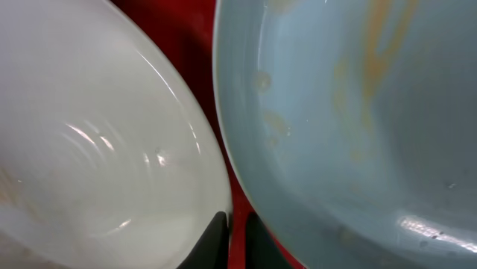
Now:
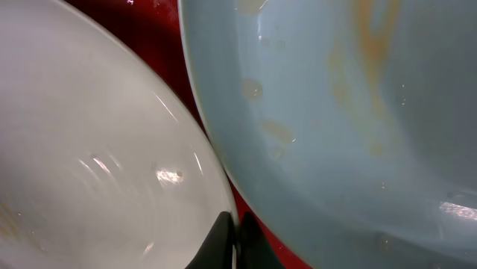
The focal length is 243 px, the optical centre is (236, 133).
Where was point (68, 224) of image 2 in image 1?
[73, 182]
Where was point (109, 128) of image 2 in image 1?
[135, 94]
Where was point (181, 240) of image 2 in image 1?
[184, 211]
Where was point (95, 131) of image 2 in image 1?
[121, 96]
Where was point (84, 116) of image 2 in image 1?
[112, 79]
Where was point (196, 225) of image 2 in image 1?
[201, 199]
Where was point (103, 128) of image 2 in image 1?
[130, 93]
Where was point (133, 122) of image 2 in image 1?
[160, 92]
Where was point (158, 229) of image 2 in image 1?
[163, 198]
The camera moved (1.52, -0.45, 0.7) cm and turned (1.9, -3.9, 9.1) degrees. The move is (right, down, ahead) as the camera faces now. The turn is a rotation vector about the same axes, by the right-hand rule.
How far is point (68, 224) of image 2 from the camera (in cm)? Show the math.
Same point in image 1: (73, 182)
Lens distortion: small
Without the rotation = (73, 182) rotated by (-1.9, 3.9, -9.1) degrees = (105, 211)
Disparity in x = 105 − 68 = 37 px
Pixels from centre = 105 − 236 = -131 px
Depth = (focal length × move right − pixels from centre × move ahead) / disparity = (243 × 1.52 − (-131) × 0.7) / 37 = (369.36 − (-91.7)) / 37 = 461.06 / 37 = 12.5 cm
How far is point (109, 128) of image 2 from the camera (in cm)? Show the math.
Same point in image 1: (135, 94)
Lens distortion: small
Without the rotation = (135, 94) rotated by (-1.9, 3.9, -9.1) degrees = (150, 118)
Disparity in x = 150 − 109 = 41 px
Pixels from centre = 150 − 236 = -86 px
Depth = (focal length × move right − pixels from centre × move ahead) / disparity = (243 × 1.52 − (-86) × 0.7) / 41 = (369.36 − (-60.2)) / 41 = 429.56 / 41 = 10.5 cm
